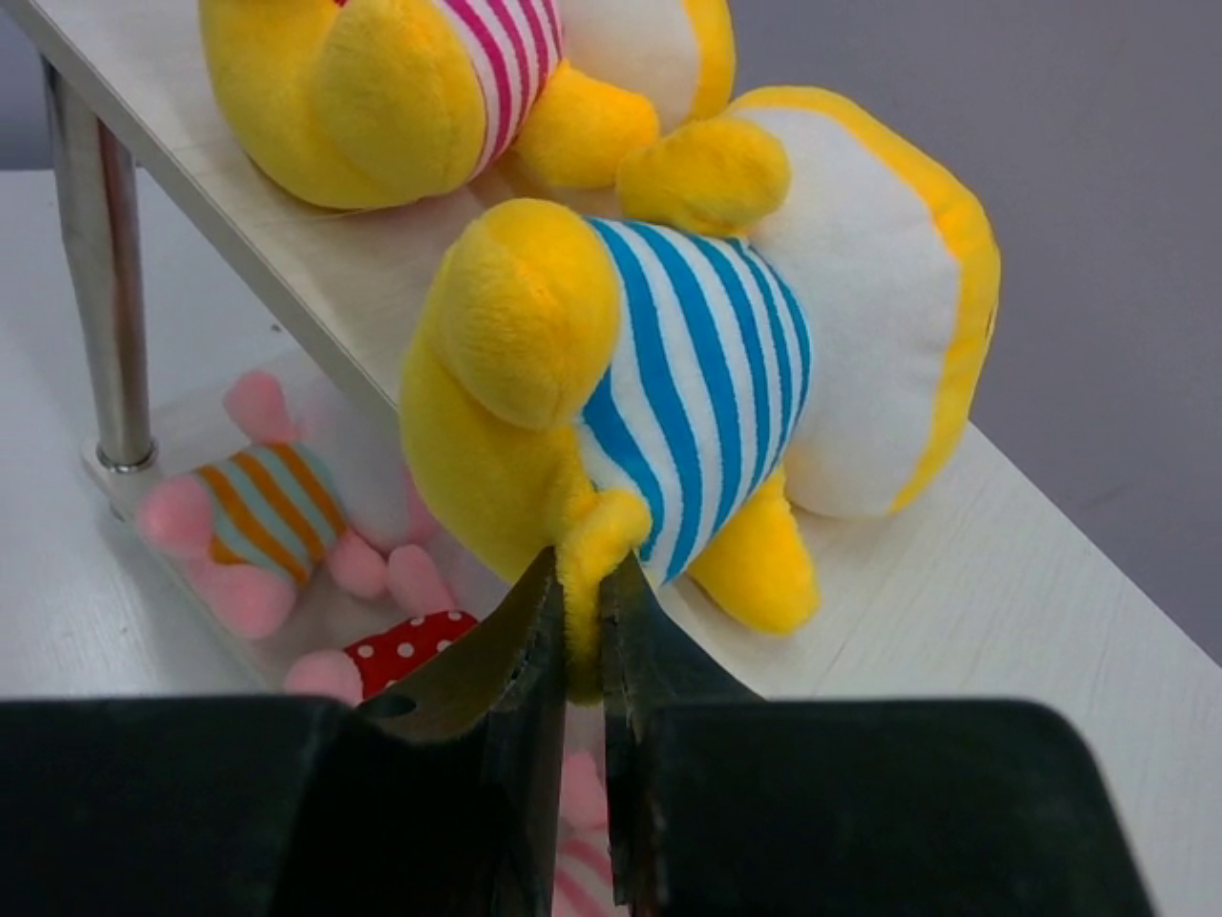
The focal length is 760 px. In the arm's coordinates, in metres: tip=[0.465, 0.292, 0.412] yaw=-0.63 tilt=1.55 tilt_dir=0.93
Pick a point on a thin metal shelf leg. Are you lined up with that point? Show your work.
Thin metal shelf leg: pixel (96, 172)
Where the gripper would land if lowered straight down: (588, 561)
Offset right in the image ≈ -0.156 m
Offset up in the image ≈ 0.175 m
Image right, in the arm's axes = (cos(yaw), sin(yaw)) = (cos(-0.63), sin(-0.63)) = (0.808, -0.589)
Image up, in the arm's axes = (-sin(yaw), cos(yaw)) = (0.589, 0.808)
Move = offset right × image right + offset up × image up = -0.156 × (0.808, -0.589) + 0.175 × (0.589, 0.808) = (-0.023, 0.233) m
Target = tip + move = (0.465, 0.292) + (-0.023, 0.233) = (0.442, 0.525) m
Length of the move = √((-0.023)² + 0.233²) = 0.234 m
Lined up (within 0.02 m)? 0.234 ≥ 0.02, so no
